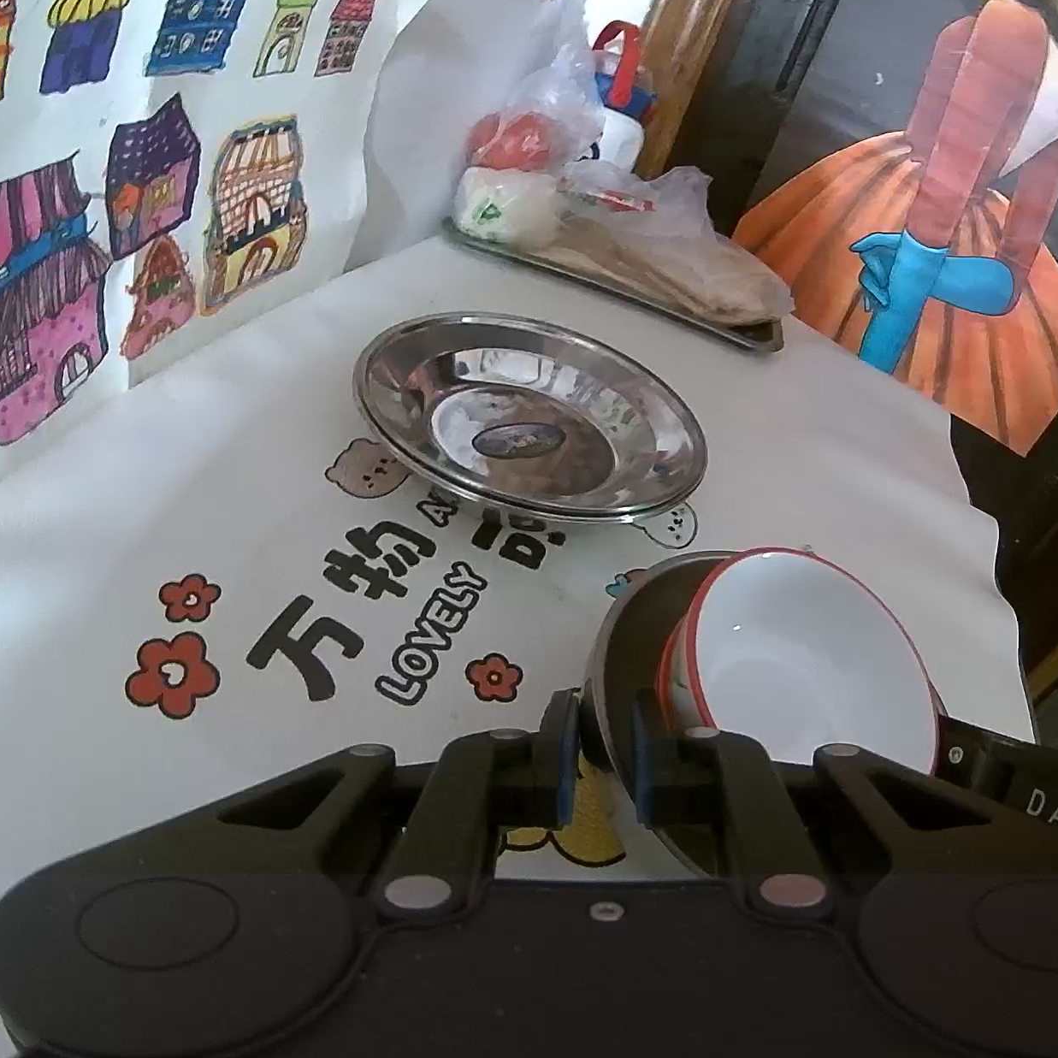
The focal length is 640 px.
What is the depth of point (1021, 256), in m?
0.731
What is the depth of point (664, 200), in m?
0.501
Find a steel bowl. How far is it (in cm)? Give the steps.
Location: (525, 417)
Edges: (356, 367), (705, 468)
Size in pixels = √((705 - 356)² + (468 - 367)²) = 363 px
Real size ≈ 16.4 cm
Depth = focal length × real size / size in pixels = 640 × 16.4 / 363 = 28.9 cm
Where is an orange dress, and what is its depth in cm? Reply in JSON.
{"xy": [1006, 375], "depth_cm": 85.4}
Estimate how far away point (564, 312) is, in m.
0.446
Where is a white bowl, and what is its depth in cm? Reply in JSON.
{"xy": [782, 653], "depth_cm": 19.1}
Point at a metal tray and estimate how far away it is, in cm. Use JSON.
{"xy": [763, 336], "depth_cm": 51.8}
